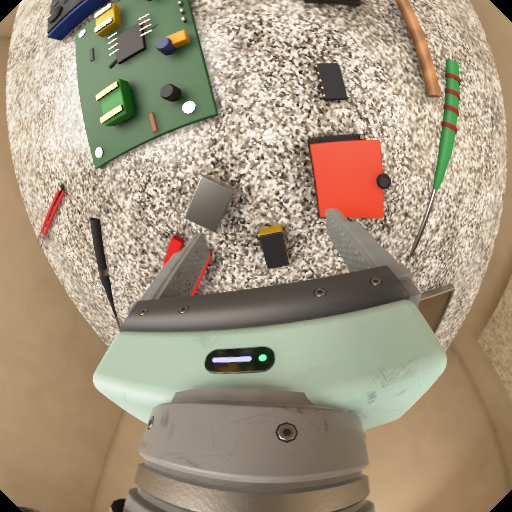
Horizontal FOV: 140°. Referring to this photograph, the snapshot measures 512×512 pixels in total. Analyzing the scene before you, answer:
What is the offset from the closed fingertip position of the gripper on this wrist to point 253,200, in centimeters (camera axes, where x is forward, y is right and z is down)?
(7.4, -1.1, -5.0)

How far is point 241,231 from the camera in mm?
281

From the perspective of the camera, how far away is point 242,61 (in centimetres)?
17.0

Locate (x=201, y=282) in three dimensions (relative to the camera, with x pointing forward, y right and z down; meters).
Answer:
(0.327, -0.088, 0.043)

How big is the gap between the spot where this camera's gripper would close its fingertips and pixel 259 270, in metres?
0.133

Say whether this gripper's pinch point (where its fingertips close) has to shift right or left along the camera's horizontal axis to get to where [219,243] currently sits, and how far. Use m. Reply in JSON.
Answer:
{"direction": "left", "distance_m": 0.060}

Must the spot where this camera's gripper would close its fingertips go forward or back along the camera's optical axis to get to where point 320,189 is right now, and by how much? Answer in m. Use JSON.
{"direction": "forward", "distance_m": 0.031}

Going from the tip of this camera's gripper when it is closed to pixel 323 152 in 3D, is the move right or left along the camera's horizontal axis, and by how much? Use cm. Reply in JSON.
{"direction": "right", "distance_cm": 6.2}

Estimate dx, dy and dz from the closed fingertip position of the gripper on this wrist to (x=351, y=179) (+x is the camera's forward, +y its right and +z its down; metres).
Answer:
(0.008, 0.091, -0.059)

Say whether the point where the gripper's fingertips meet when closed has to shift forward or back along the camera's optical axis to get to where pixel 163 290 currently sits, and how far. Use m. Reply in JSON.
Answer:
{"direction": "back", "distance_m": 0.073}

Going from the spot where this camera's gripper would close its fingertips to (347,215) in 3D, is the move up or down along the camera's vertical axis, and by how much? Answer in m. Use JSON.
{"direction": "up", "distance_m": 0.024}

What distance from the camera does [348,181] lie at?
0.195 metres

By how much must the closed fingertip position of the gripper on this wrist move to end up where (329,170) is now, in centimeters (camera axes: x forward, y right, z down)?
(1.4, 6.9, -6.9)

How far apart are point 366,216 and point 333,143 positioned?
86 millimetres

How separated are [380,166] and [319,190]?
0.073 m

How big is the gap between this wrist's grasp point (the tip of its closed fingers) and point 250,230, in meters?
0.097

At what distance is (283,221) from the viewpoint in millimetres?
271

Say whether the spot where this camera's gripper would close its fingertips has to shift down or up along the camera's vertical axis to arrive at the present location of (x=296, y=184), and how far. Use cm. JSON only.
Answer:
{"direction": "up", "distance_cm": 6.8}

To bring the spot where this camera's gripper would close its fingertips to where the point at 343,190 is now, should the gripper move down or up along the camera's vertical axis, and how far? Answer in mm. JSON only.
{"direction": "up", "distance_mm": 49}

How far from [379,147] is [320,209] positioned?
0.098 metres
